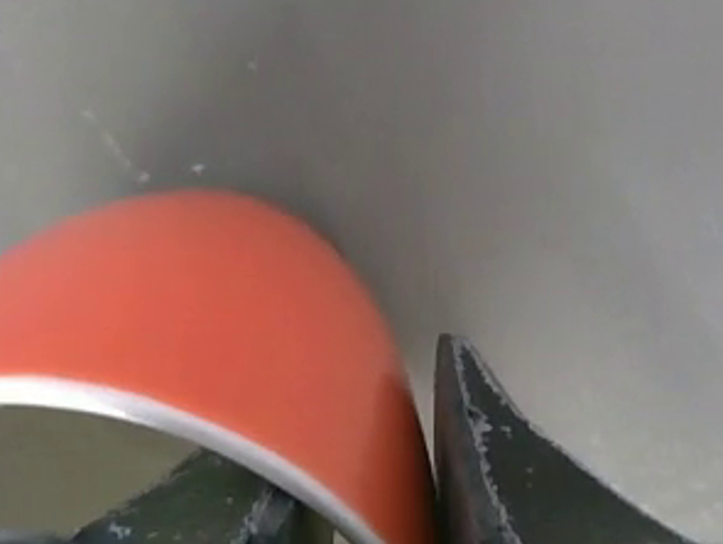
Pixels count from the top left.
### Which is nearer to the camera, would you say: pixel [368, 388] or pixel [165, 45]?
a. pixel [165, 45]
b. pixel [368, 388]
b.

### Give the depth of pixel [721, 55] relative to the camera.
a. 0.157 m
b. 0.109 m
a.

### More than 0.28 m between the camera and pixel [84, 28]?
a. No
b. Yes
a.

